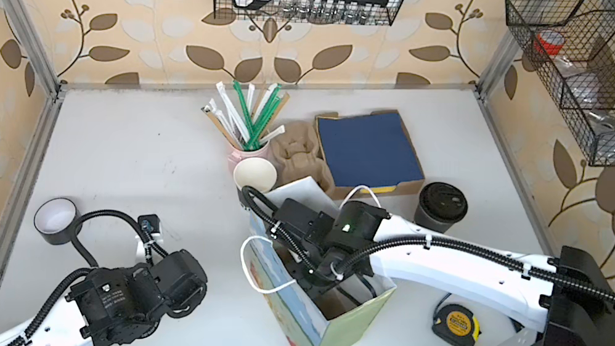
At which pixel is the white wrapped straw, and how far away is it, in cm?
(236, 119), 98.5 cm
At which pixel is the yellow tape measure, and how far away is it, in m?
(455, 323), 0.811 m
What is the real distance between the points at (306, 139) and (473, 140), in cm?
42.3
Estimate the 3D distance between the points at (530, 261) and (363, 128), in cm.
65.1
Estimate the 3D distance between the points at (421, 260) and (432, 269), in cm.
1.7
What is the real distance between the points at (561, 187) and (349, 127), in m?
0.464
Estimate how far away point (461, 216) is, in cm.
86.9
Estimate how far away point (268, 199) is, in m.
0.718
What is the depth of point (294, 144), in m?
1.075
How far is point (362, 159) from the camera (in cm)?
102.0
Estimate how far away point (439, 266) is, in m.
0.490
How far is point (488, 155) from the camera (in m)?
1.097
